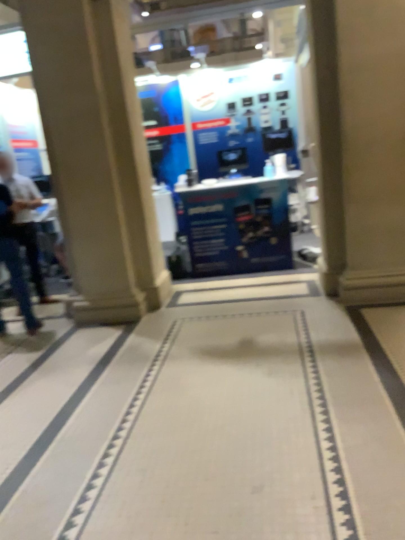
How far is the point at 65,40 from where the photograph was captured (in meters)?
4.07

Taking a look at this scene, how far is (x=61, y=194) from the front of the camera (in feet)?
14.2

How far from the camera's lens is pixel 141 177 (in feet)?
14.8

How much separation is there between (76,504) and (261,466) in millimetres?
871

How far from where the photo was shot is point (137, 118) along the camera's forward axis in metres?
4.47

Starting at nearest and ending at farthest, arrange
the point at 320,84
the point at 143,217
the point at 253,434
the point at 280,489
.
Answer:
the point at 280,489 < the point at 253,434 < the point at 320,84 < the point at 143,217

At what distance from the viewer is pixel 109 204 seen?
14.5ft

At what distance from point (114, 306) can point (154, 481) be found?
2568 mm

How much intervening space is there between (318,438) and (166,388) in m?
1.09

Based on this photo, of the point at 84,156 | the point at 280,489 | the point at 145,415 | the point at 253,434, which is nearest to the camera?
the point at 280,489

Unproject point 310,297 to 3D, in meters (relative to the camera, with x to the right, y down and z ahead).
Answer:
(1.05, 0.32, 4.39)

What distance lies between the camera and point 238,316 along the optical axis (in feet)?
13.7

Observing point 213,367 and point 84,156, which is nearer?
point 213,367

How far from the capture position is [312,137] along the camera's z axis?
13.8ft

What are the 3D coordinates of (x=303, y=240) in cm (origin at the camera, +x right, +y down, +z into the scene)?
(102, -24, 457)

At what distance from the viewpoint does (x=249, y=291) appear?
15.3 feet

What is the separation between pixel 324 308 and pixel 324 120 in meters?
1.67

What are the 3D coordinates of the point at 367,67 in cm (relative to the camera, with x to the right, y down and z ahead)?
(137, -162, 377)

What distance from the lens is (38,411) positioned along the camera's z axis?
9.63 ft

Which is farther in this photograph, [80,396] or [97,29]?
[97,29]

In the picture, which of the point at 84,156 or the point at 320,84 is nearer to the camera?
the point at 320,84

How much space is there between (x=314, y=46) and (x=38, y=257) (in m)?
3.26

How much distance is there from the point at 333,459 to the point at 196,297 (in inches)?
108
